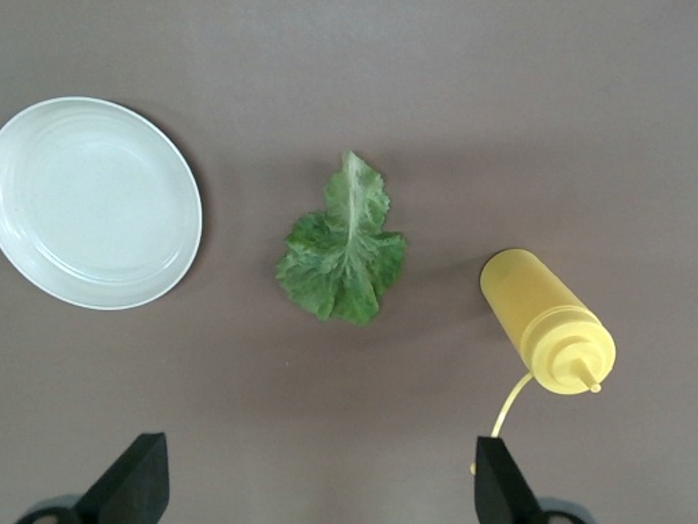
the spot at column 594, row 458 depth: 60 cm
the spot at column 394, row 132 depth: 48 cm
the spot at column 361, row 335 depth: 55 cm
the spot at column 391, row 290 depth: 53 cm
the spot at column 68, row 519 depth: 11 cm
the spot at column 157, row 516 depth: 14 cm
